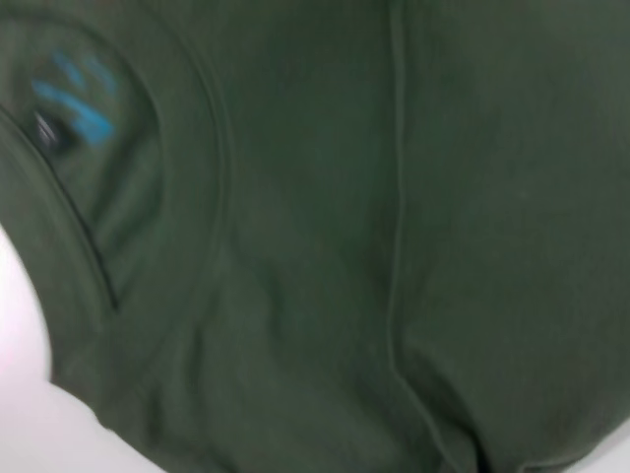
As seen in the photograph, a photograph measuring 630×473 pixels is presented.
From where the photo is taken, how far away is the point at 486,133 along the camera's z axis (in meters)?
0.215

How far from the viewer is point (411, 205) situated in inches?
8.52

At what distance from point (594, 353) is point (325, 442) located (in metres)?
0.099

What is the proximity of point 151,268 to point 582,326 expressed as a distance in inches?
6.20

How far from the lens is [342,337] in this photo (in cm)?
21.9

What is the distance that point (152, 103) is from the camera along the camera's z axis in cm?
22.9

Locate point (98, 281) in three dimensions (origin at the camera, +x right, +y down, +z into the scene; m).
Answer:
(-0.085, 0.016, 0.229)

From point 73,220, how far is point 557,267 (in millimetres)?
180

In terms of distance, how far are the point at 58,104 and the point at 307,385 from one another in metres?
0.144

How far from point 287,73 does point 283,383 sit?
0.116 meters

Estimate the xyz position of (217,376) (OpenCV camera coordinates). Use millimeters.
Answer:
(-39, 52, 223)

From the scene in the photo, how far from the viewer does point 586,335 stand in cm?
20.7

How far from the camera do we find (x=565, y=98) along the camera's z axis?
21.3 centimetres

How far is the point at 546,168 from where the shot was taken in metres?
0.213

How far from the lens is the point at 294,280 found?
0.727ft

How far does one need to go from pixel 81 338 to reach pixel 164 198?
62 mm

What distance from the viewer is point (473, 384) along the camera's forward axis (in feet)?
0.686

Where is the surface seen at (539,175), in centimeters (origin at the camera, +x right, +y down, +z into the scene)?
(7.8, -2.2, 21.3)
